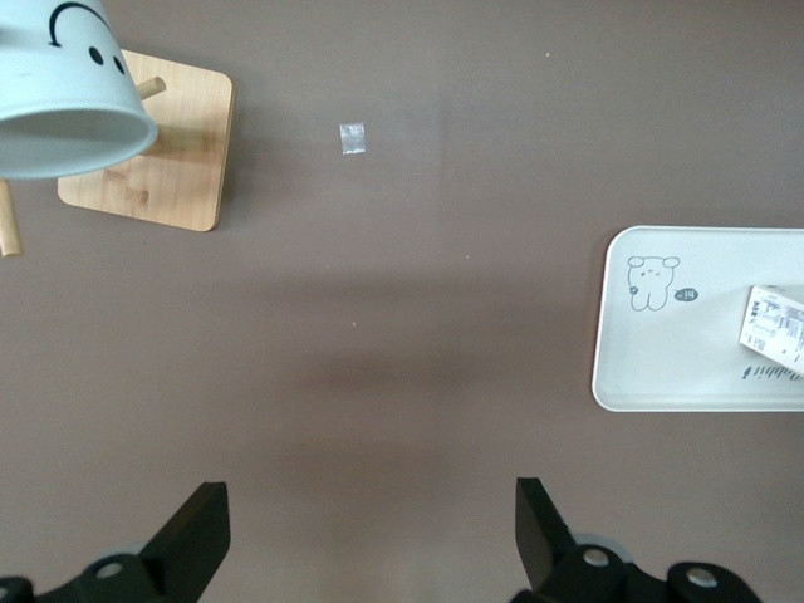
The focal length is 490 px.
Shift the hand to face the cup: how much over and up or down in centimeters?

Correction is 19.9 centimetres to the left and 15.8 centimetres up.

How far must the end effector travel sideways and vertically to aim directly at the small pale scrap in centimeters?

Move 4.4 centimetres to the left and 21.1 centimetres up to align with the small pale scrap.

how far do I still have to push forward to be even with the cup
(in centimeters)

Estimated 13.5 centimetres.

